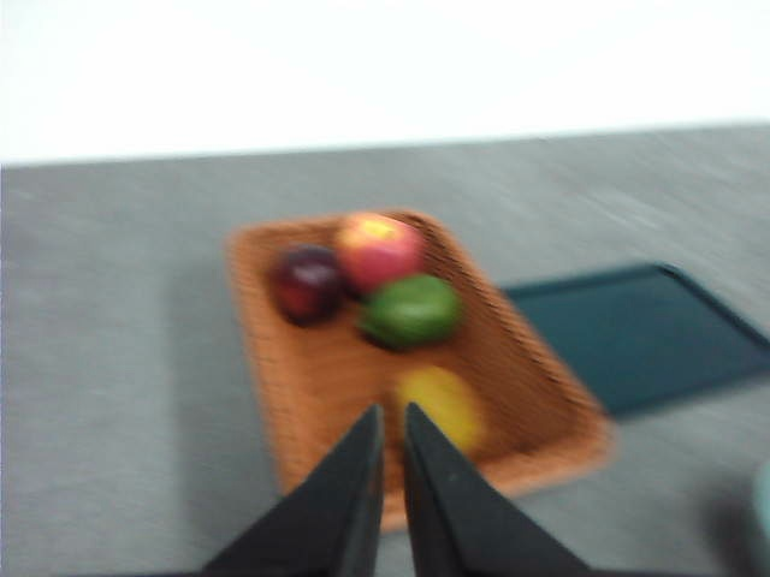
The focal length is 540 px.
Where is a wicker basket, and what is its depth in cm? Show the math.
Position in the image: (319, 373)
Opposite edges: (260, 393), (526, 323)
Span in pixels = √((526 - 260)² + (393 - 323)²) = 275 px
Real span ≈ 19.4 cm
Distance from the camera = focal length × real span / span in pixels = 540 × 19.4 / 275 = 38.1 cm
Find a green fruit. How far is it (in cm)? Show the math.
Position in the image: (413, 311)
Opposite edges: (358, 324), (459, 299)
Span in pixels = √((459 - 358)² + (324 - 299)²) = 104 px
Real span ≈ 8.3 cm
Distance from the camera = focal length × real span / span in pixels = 540 × 8.3 / 104 = 43.1 cm
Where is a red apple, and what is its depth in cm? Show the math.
Position in the image: (380, 249)
Opposite edges: (341, 262), (416, 230)
Span in pixels = √((416 - 341)² + (262 - 230)²) = 82 px
Real span ≈ 7.0 cm
Distance from the camera = focal length × real span / span in pixels = 540 × 7.0 / 82 = 46.1 cm
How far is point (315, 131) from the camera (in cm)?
75.6
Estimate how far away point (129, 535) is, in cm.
31.4
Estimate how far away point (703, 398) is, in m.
0.446
